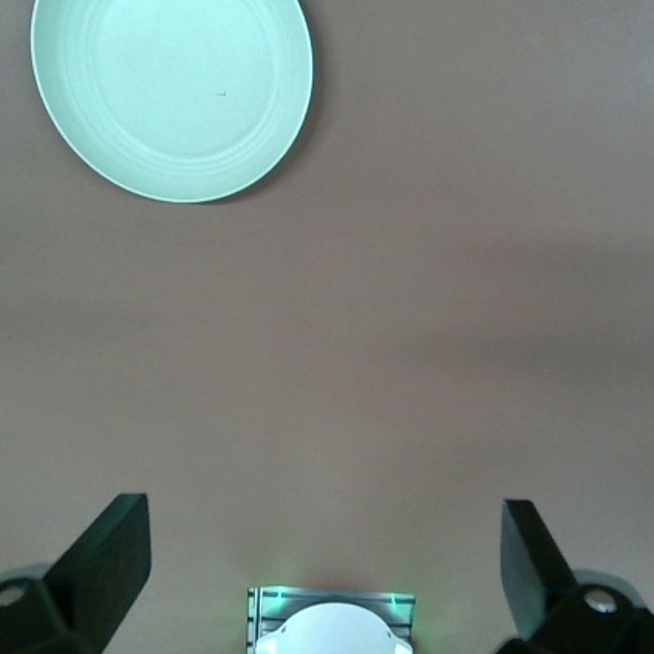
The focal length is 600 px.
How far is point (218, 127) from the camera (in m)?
0.521
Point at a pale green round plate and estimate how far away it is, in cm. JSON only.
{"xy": [172, 40], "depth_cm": 49.8}
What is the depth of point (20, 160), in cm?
53.0
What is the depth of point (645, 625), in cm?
10.1
